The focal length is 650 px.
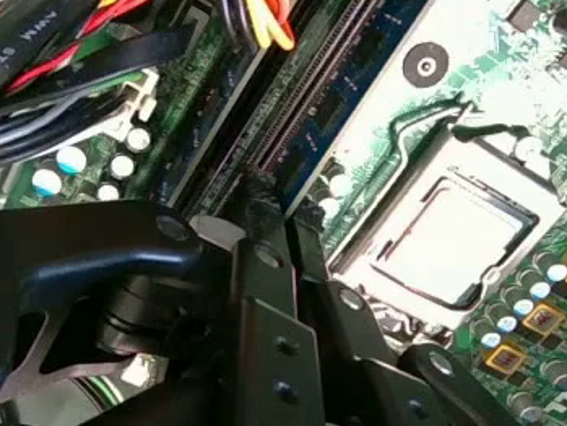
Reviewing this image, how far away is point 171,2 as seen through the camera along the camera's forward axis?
14.2 cm

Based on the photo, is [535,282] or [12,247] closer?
[12,247]

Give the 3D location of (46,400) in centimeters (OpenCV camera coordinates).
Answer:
(-8.5, 6.7, 22.1)

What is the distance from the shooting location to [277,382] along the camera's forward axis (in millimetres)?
84

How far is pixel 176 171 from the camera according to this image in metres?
0.160

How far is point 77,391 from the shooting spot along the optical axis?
0.710ft

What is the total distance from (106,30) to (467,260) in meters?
0.123

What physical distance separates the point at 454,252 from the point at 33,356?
133 mm

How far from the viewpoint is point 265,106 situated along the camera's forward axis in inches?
6.77

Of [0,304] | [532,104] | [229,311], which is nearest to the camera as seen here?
[0,304]

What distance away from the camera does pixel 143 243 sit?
0.104 metres

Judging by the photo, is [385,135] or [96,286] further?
[385,135]

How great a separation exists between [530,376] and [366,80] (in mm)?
129

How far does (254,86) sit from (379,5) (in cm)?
3.5

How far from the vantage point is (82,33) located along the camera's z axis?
0.359 feet

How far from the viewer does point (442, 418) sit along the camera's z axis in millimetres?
95

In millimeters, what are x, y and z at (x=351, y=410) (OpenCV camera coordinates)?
(10, 30, 98)

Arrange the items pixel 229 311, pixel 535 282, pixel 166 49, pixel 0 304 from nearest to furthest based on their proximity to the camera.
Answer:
pixel 0 304 → pixel 229 311 → pixel 166 49 → pixel 535 282

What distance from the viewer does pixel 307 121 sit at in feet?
0.556

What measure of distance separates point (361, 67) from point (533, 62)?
47 millimetres

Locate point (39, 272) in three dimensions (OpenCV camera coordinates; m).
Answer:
(-0.033, 0.008, 0.085)

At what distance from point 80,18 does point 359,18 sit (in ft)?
0.255
